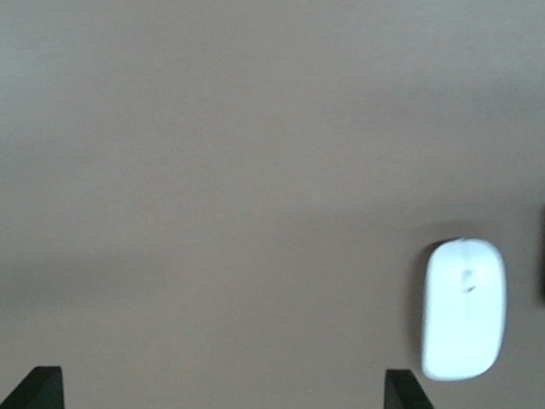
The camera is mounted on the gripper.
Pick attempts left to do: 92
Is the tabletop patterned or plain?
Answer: The tabletop is plain, with no bold pattern on it.
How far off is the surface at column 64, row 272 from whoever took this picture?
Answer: 0.400 m.
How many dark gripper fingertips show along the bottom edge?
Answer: Two dark gripper fingertips show along the bottom edge.
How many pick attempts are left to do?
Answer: There are 92 pick attempts left to do.
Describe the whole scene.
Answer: The camera looks down at a mostly empty grey-brown surface with a white computer mouse toward the lower right. Dark gripper tips poke in from the bottom edge, and a bit of something dark is cut off at the right edge.
